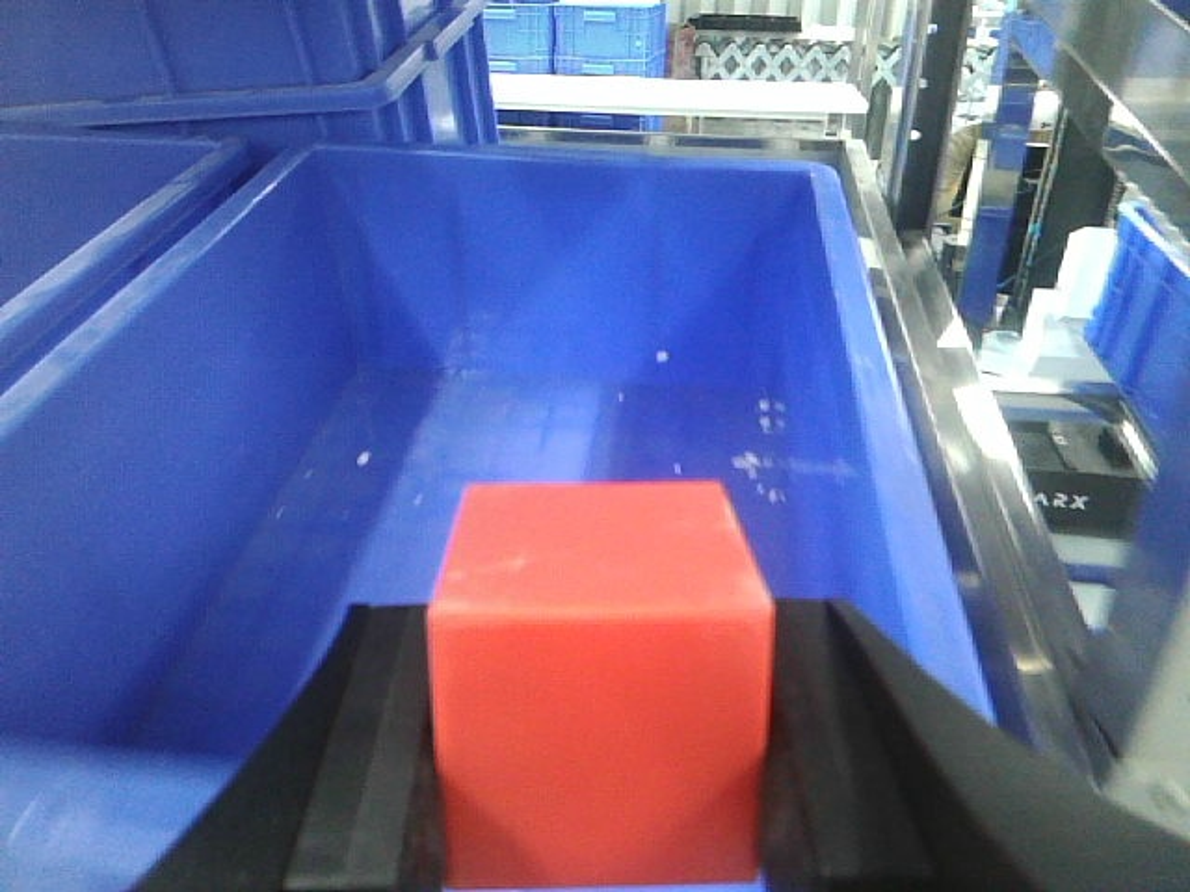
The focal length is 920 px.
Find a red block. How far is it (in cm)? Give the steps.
Pixel: (601, 669)
Edge pixels: (430, 684), (772, 684)
Size in the image = 772 - 430 = 342 px
Actual size ≈ 3.4 cm
Depth = focal length · actual size / size in the image = 920 · 3.4 / 342 = 9.1 cm
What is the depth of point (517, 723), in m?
0.09
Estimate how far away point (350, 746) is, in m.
0.09
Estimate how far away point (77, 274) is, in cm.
45.4
